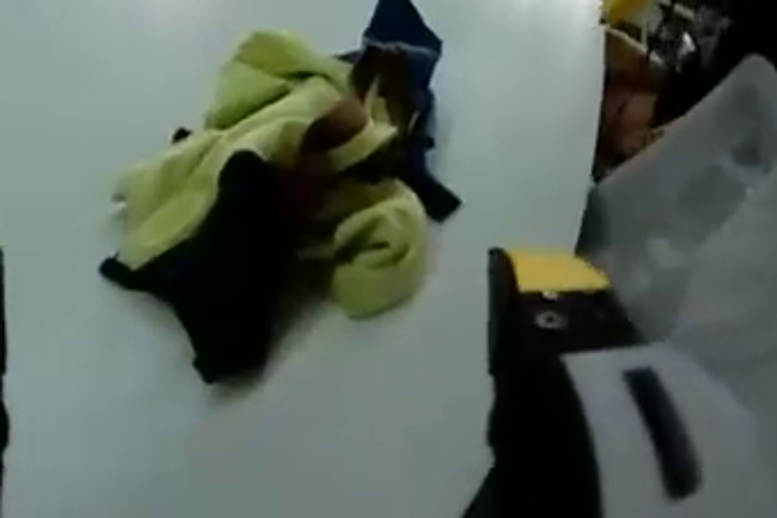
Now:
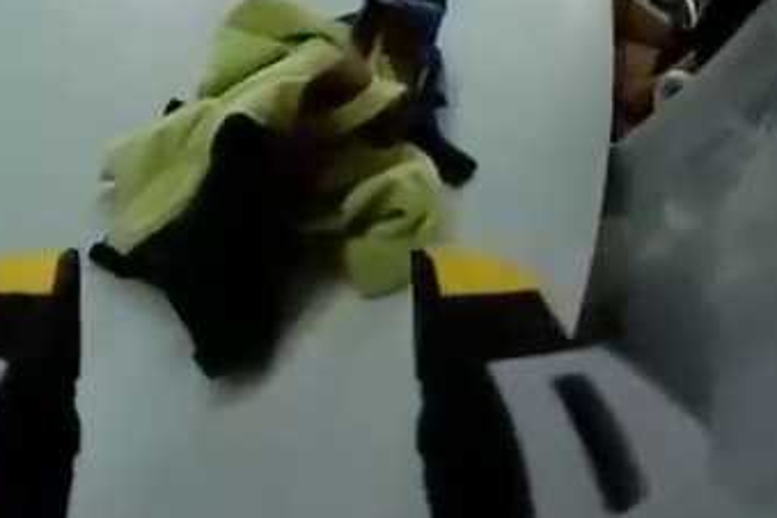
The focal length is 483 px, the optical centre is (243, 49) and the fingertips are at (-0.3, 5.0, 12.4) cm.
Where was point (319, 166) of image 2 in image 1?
[315, 199]
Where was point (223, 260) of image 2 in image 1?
[223, 281]
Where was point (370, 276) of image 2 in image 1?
[355, 299]
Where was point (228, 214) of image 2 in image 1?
[233, 239]
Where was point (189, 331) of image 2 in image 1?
[191, 341]
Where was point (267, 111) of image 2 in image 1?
[271, 149]
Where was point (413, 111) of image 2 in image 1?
[403, 152]
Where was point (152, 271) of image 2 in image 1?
[162, 286]
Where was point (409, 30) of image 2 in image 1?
[403, 76]
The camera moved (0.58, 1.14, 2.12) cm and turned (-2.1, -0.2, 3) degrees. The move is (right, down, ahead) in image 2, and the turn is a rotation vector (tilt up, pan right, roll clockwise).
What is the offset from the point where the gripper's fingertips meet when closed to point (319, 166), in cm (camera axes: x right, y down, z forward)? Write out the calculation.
Same point in image 1: (315, 199)
Lens distortion: too large to triangulate
Estimated depth ~ 20.4 cm
Right of the camera ~ 3.3 cm
Down from the camera ~ 5.1 cm
Offset = (right, down, depth) - fingertips = (3.3, 5.1, 20.4) - (-0.3, 5.0, 12.4) = (3.6, 0.1, 8.0) cm
Would the fingertips close on that exact spot? no
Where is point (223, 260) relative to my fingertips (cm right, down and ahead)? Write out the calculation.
Same point in image 1: (223, 281)
Lens distortion: too large to triangulate
Estimated depth ~ 17.6 cm
Right of the camera ~ -0.8 cm
Down from the camera ~ 8.2 cm
Offset = (right, down, depth) - fingertips = (-0.8, 8.2, 17.6) - (-0.3, 5.0, 12.4) = (-0.5, 3.2, 5.2) cm
Would the fingertips close on that exact spot? no
